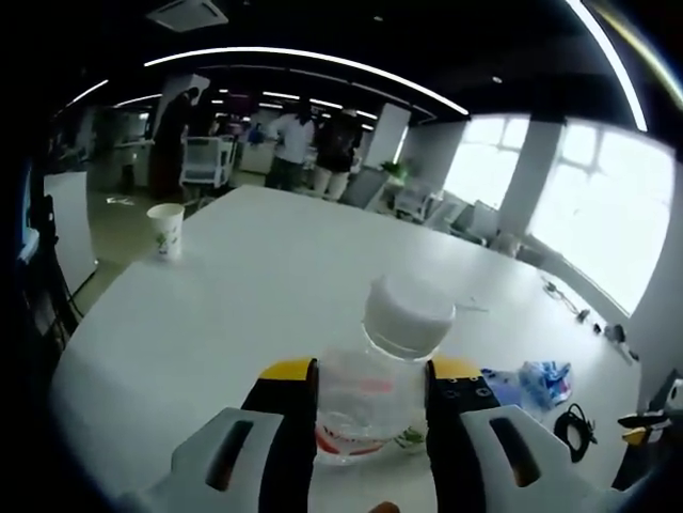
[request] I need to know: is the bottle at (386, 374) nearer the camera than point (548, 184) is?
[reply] Yes.
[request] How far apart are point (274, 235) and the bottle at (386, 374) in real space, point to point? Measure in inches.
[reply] Straight line: 18.0in.
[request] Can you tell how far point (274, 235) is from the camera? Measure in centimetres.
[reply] Approximately 47.9cm.
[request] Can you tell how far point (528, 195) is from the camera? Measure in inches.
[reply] Point (528, 195) sits about 89.2in away.
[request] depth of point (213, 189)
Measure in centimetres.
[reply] Close to 196.4cm.
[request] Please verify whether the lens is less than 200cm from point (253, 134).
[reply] No.
